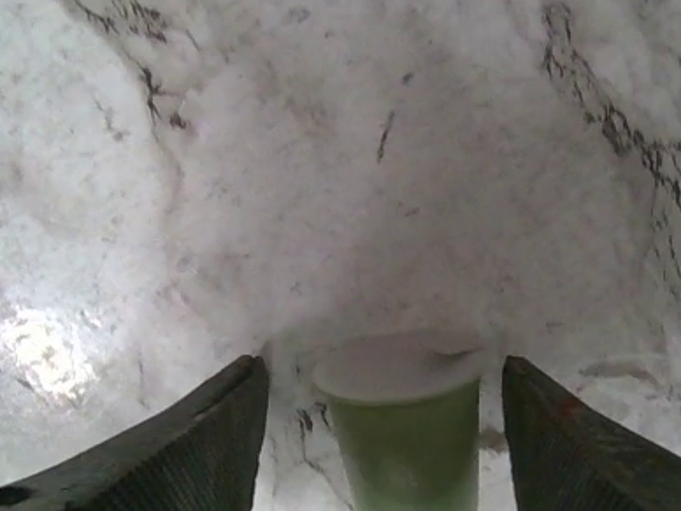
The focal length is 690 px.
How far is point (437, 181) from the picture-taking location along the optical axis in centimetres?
14.7

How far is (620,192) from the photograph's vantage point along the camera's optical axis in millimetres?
145

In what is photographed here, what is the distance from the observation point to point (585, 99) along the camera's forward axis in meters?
0.144

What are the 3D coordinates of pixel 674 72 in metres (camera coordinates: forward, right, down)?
(0.143, 0.071, -0.039)

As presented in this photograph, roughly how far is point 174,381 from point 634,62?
121mm

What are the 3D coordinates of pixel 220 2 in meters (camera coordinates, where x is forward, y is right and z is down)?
(0.147, -0.025, -0.052)

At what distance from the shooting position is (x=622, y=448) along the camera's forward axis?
0.090m

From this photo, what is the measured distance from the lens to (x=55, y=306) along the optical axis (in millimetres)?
153

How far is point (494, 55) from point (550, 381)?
2.72 inches

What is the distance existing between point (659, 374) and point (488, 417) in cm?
3.9

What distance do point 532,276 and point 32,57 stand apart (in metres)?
0.115

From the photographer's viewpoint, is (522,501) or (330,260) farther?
(330,260)

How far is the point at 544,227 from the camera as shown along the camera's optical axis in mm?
147

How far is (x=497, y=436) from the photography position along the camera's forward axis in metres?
0.151

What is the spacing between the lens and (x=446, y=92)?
14.6 centimetres

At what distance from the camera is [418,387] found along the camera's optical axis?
12.2cm

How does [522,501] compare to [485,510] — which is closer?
[522,501]

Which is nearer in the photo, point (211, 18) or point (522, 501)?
point (522, 501)

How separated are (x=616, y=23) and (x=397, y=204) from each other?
0.060 metres

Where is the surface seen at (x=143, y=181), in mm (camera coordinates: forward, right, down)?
(150, -42, -16)

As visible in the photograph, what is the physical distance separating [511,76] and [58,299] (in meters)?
0.108
